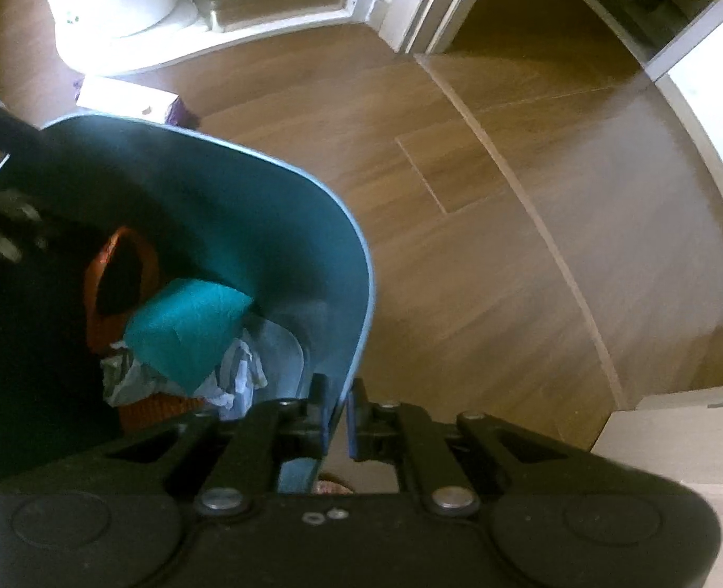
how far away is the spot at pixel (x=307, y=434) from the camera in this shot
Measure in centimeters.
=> I'd say 10.2 cm.
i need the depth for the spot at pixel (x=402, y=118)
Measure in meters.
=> Looks like 0.487 m.
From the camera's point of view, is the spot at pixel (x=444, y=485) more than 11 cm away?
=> no
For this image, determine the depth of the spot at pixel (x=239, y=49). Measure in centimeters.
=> Looks like 47.6 cm.
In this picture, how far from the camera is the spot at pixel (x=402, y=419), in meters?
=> 0.102 m, roughly.
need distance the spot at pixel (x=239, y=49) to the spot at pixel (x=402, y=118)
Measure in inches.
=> Roughly 9.7 in in a straight line.
